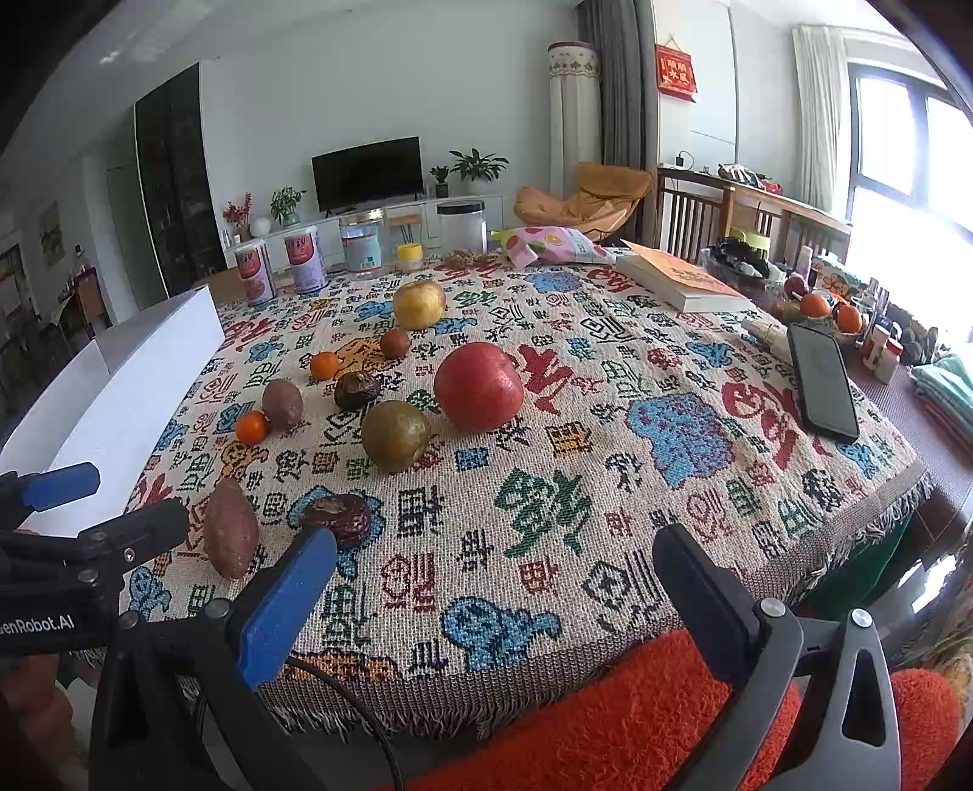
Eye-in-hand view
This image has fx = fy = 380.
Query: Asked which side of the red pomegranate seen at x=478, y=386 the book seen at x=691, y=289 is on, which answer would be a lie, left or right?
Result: left
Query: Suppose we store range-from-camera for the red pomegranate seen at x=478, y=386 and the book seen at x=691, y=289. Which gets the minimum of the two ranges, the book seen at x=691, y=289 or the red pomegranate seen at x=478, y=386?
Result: the red pomegranate
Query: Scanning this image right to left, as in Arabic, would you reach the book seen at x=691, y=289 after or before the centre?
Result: before
